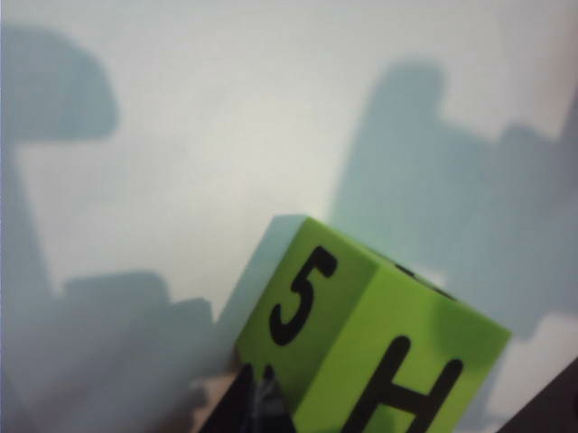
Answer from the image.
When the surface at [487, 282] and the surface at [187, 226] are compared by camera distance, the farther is the surface at [487, 282].
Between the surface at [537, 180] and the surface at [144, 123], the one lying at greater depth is the surface at [537, 180].
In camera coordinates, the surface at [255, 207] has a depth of 13.7 cm.
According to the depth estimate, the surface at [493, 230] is 17.3 cm from the camera.
